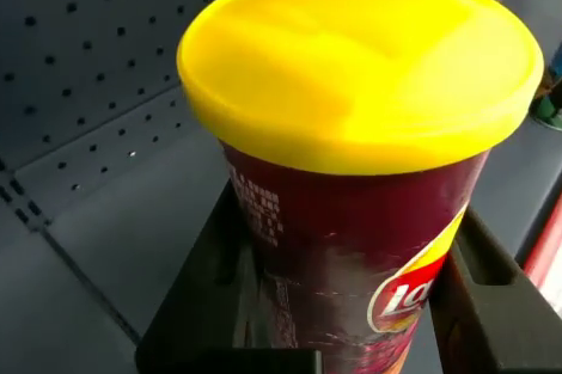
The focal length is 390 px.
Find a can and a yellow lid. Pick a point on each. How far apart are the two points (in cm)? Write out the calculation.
Can: pixel (347, 114), depth ~ 5.7 cm
Yellow lid: pixel (360, 68), depth ~ 6.4 cm
Difference across the image ~ 0.9 cm
Depth difference = 6.4 - 5.7 = 0.7 cm
Distance = sqrt(difference across the image**2 + depth difference**2) = sqrt(0.9**2 + 0.7**2) = 1.1 cm
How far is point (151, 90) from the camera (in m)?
0.320
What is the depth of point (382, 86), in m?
0.061
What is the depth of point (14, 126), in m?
0.255
